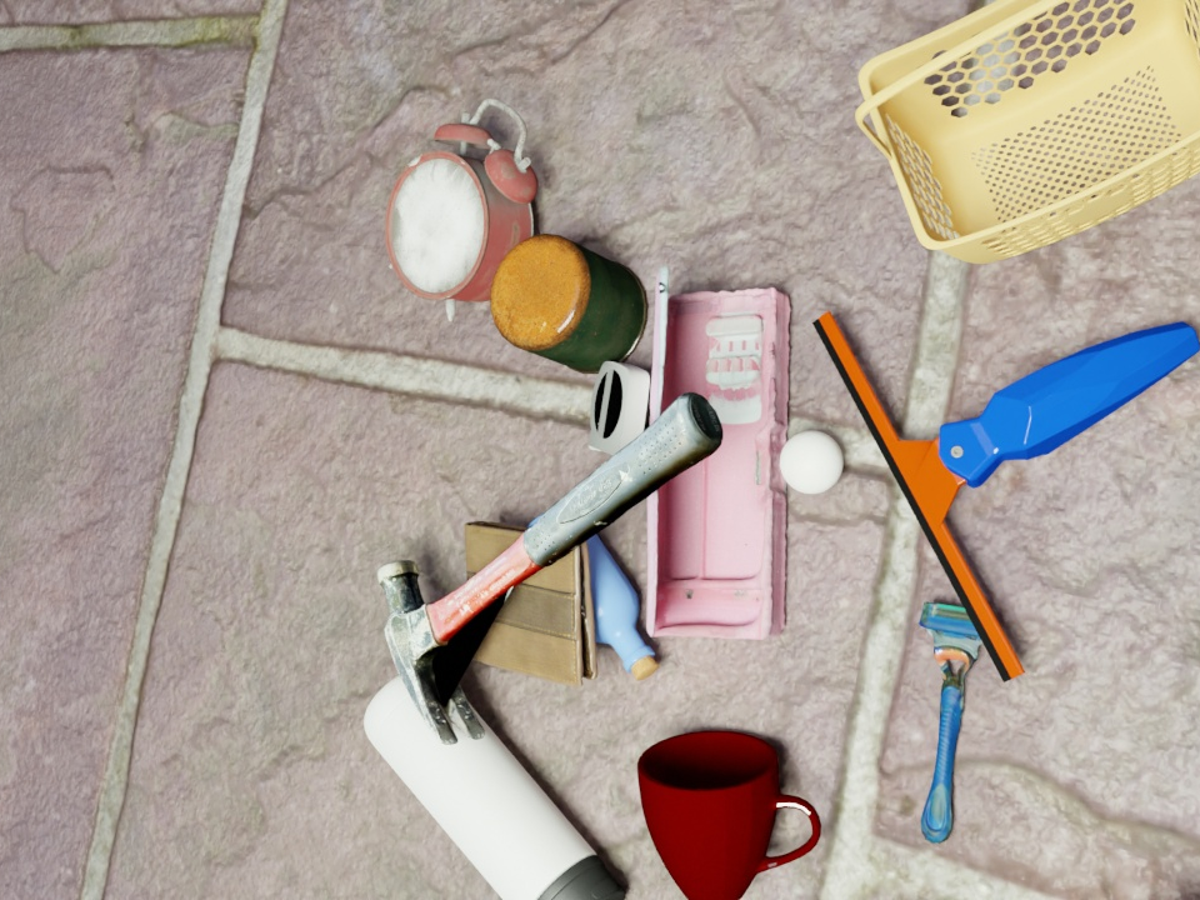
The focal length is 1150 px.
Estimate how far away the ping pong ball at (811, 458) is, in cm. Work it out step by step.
Opposite edges: (778, 462), (844, 462)
Physical span ≈ 4.2 cm
Span in pixels = 844 - 778 = 66 px
Distance from the camera = focal length × physical span / span in pixels = 1150 × 4.2 / 66 = 73.2 cm
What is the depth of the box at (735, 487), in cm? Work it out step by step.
Opposite edges: (721, 290), (714, 638)
Physical span ≈ 22.2 cm
Span in pixels = √((721 - 714)² + (638 - 290)²) = 348 px
Distance from the camera = focal length × physical span / span in pixels = 1150 × 22.2 / 348 = 73.4 cm
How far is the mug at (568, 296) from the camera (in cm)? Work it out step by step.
Opposite edges: (497, 271), (641, 336)
Physical span ≈ 11.1 cm
Span in pixels = √((641 - 497)² + (336 - 271)²) = 158 px
Distance from the camera = focal length × physical span / span in pixels = 1150 × 11.1 / 158 = 80.8 cm
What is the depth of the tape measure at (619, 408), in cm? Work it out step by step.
Opposite edges: (621, 362), (613, 454)
Physical span ≈ 6.4 cm
Span in pixels = √((621 - 613)² + (454 - 362)²) = 92 px
Distance from the camera = focal length × physical span / span in pixels = 1150 × 6.4 / 92 = 80.0 cm
